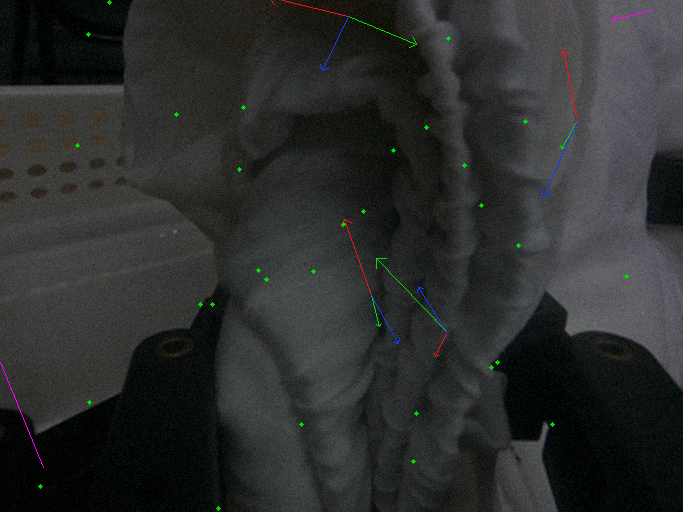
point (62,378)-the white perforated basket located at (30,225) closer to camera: point (62,378)
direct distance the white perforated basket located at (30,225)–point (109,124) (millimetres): 73
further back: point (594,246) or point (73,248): point (73,248)
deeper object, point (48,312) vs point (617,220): point (48,312)
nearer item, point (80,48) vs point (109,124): point (109,124)
